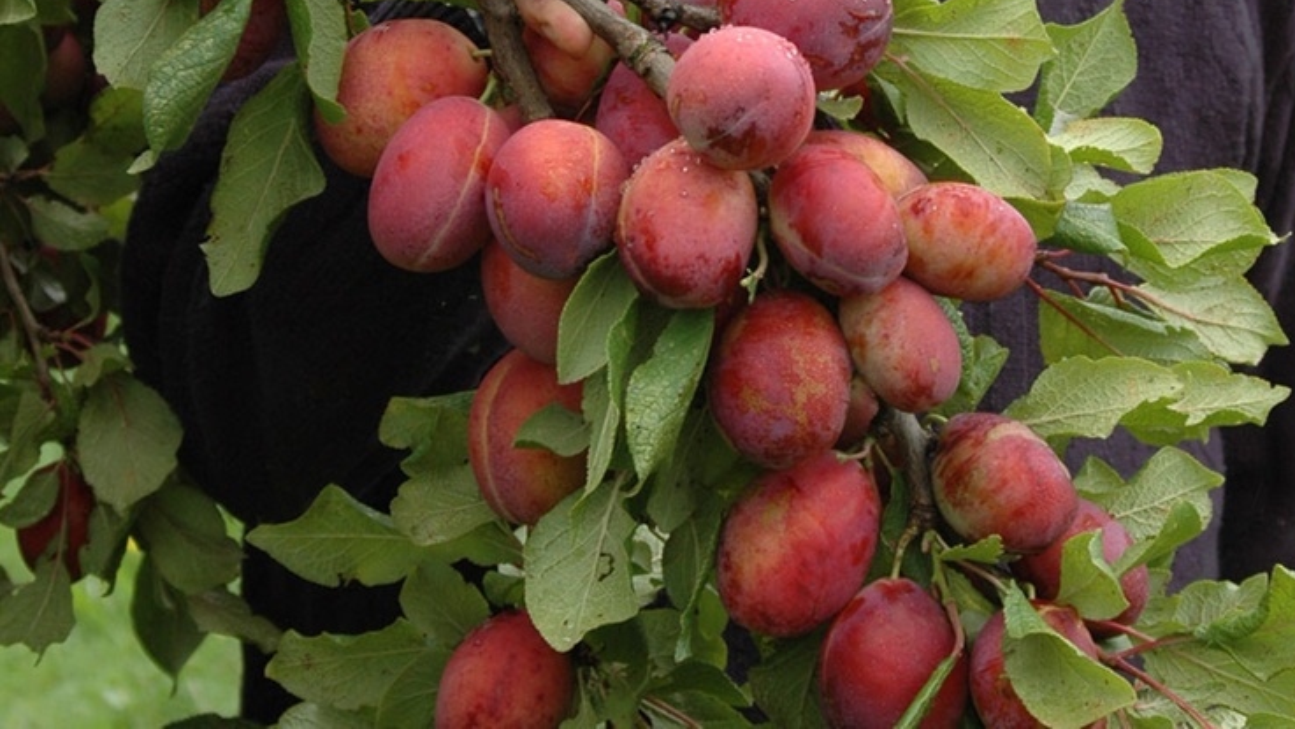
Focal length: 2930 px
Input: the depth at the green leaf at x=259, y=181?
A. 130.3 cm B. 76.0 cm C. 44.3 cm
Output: B.
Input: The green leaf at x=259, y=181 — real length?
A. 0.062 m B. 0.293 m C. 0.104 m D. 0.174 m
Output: A.
